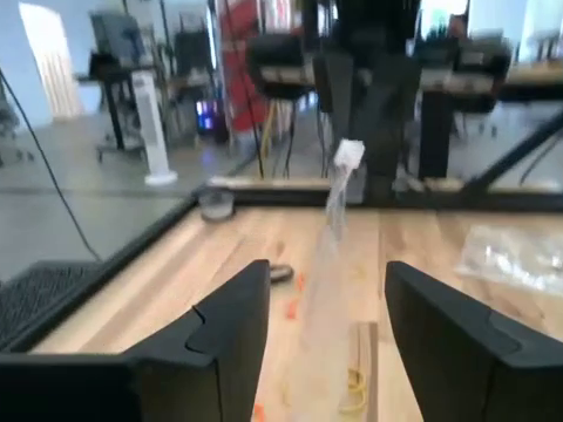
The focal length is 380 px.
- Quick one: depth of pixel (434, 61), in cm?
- 25.7 cm
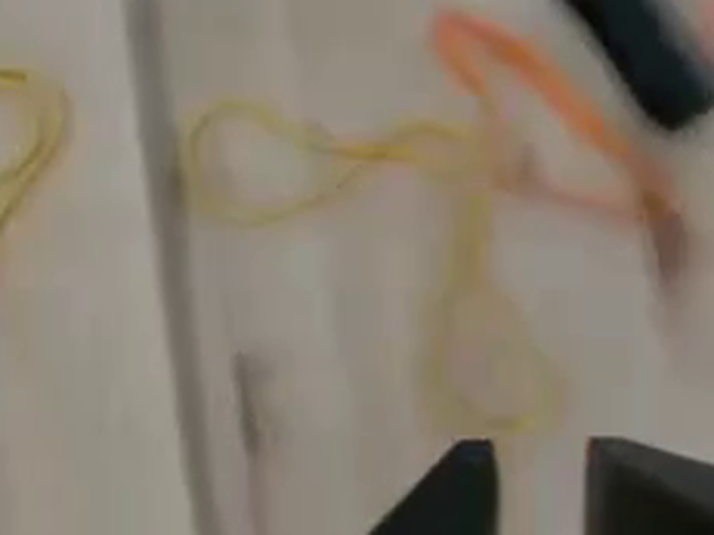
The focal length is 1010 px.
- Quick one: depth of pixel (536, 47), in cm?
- 27.4 cm
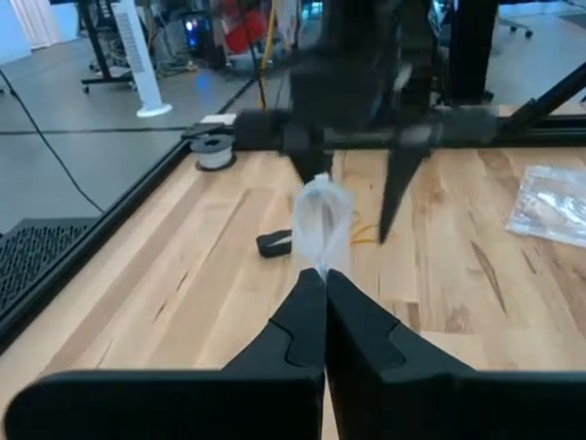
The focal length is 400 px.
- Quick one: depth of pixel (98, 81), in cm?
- 425.7 cm
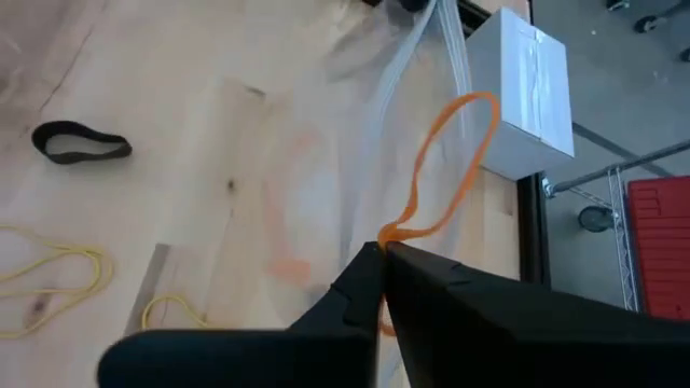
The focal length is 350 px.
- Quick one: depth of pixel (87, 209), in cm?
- 24.3 cm
